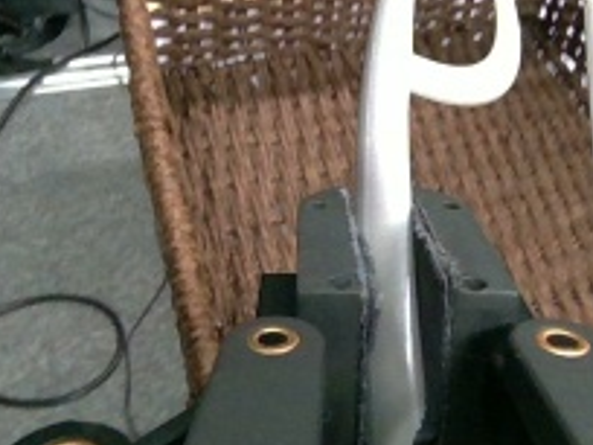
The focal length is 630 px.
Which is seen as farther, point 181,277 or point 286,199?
point 286,199

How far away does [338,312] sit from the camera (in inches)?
3.16

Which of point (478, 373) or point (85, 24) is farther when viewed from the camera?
point (85, 24)

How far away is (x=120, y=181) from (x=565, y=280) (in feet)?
3.043

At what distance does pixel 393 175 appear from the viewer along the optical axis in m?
0.115

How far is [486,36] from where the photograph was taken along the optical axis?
0.393 metres

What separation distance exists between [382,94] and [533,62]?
303 mm

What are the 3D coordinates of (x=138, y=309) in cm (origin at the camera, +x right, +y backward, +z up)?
(-23.8, -96.9, -13.2)

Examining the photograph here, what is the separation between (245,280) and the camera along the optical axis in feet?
0.932

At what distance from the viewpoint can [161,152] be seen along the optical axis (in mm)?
184

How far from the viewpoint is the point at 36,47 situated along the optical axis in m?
1.278

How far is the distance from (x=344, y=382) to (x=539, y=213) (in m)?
0.269

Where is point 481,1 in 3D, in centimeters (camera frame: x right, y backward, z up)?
(11.4, -37.6, 13.5)

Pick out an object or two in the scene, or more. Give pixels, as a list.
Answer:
- white hanger (385,213)

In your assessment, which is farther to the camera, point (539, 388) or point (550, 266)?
point (550, 266)

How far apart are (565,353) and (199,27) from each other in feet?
0.987

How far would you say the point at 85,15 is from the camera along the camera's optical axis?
1.359 metres

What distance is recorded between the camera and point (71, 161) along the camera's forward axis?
1.129 meters
